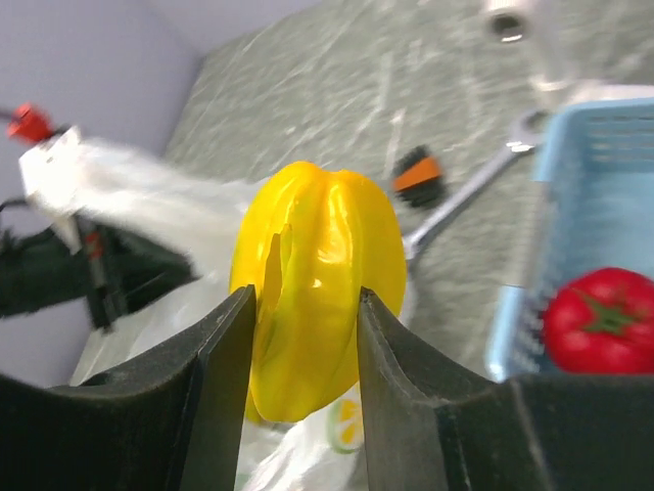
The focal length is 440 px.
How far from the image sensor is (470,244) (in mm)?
414

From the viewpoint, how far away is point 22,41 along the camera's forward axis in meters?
0.68

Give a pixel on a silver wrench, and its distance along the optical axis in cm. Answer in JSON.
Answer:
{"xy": [468, 198], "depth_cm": 43.1}

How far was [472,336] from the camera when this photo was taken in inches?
14.87

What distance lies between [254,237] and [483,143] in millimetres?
360

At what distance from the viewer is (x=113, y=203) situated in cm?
24.8

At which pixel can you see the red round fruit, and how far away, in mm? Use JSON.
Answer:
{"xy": [614, 320], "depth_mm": 266}

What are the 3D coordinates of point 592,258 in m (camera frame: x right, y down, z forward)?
(0.207, 0.010, 0.347)

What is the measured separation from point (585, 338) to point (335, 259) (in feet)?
0.69

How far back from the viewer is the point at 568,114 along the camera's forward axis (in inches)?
12.57

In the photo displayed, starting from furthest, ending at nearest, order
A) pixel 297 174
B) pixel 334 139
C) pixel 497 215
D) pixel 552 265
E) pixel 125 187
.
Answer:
pixel 334 139, pixel 497 215, pixel 552 265, pixel 125 187, pixel 297 174

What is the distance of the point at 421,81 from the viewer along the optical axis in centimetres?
53.8

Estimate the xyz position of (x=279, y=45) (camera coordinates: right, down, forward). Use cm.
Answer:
(-8.3, -34.6, 76.3)

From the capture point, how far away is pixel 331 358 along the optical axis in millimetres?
151

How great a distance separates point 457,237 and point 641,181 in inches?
5.95

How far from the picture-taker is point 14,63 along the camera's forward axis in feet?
2.21

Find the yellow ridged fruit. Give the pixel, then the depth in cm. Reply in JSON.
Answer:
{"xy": [320, 266], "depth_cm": 14.7}

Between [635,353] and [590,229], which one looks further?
[590,229]

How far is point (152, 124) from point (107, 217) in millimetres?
686

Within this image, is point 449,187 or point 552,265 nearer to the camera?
point 552,265
